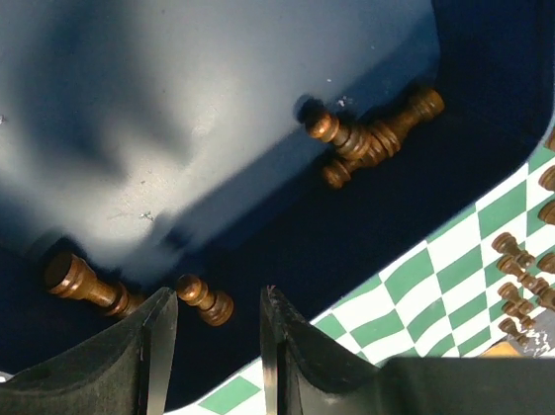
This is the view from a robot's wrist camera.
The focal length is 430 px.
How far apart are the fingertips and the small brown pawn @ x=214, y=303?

~3.5 cm

